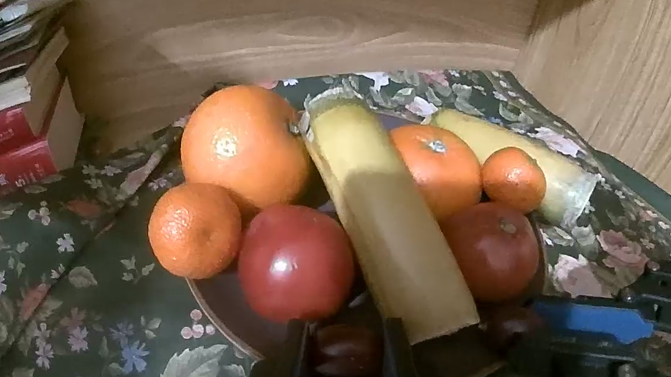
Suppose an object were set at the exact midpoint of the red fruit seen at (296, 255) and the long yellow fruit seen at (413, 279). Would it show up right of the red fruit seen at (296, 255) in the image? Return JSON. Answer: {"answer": "yes"}
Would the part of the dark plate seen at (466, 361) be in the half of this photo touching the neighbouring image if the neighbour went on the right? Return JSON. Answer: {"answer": "yes"}
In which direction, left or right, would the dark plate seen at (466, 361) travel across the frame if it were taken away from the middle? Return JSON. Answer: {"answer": "right"}
